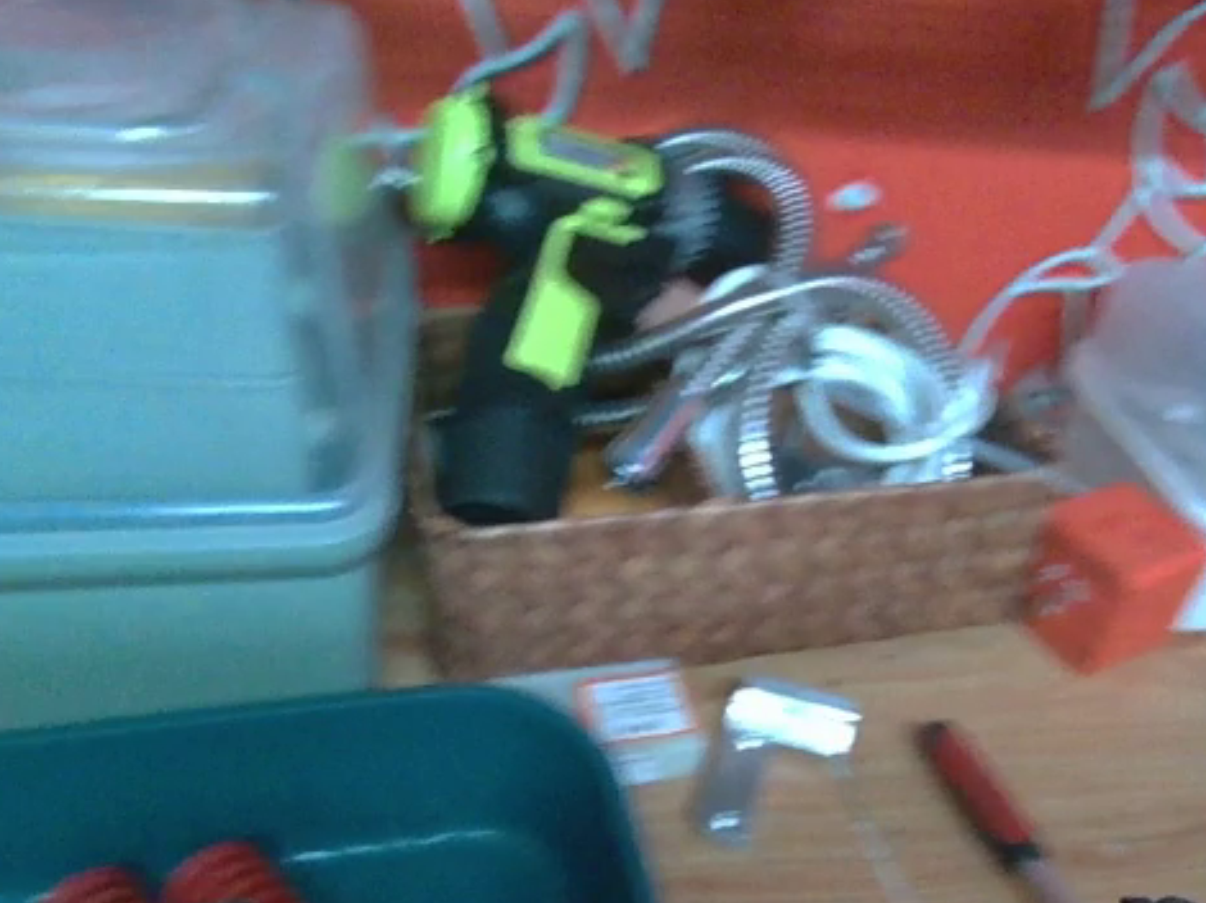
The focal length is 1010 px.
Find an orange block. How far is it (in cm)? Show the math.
Position in the image: (1117, 557)
Endpoints: (1062, 654), (1153, 496)
Apparent size = √((1153 − 1062)² + (654 − 496)²) = 182 px
Real size ≈ 8.3 cm
Distance = focal length × real size / apparent size = 1010 × 8.3 / 182 = 46.1 cm
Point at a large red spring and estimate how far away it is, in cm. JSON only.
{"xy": [224, 873], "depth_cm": 30.2}
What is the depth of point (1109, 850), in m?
0.38
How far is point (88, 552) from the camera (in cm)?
28.8
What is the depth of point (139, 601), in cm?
30.9
